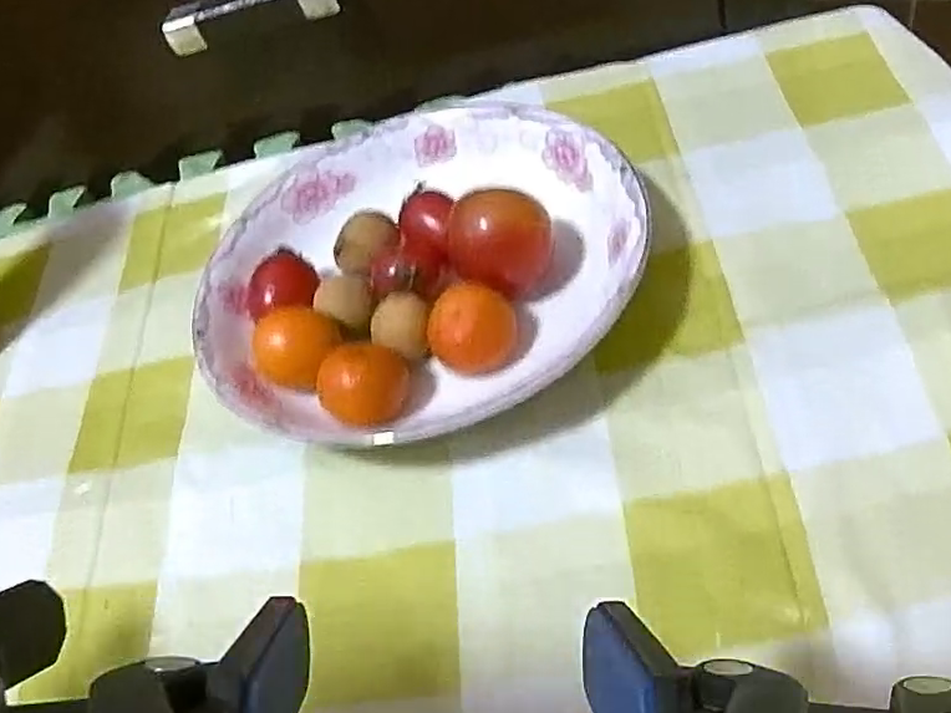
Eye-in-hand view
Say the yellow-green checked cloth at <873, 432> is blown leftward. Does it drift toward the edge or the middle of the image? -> the middle
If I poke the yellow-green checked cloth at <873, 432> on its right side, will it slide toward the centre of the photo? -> yes
